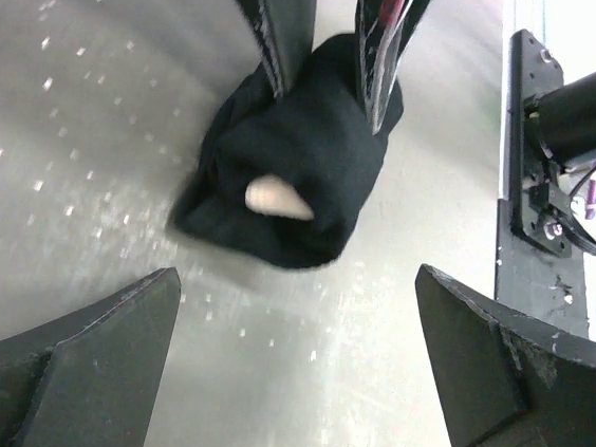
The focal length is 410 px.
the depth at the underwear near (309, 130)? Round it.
Estimated at 14 centimetres.
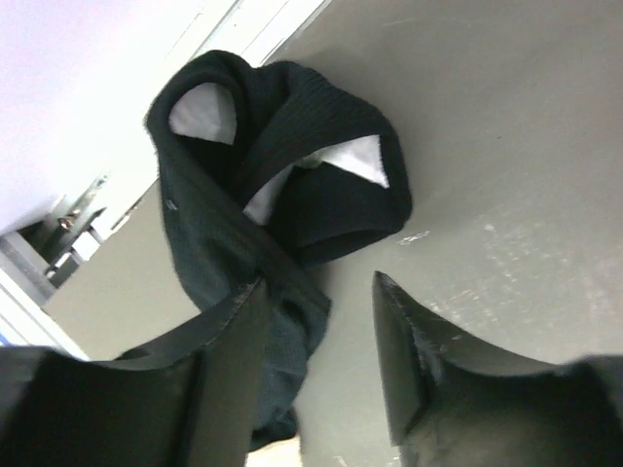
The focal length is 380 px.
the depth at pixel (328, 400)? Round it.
Estimated at 22 centimetres.
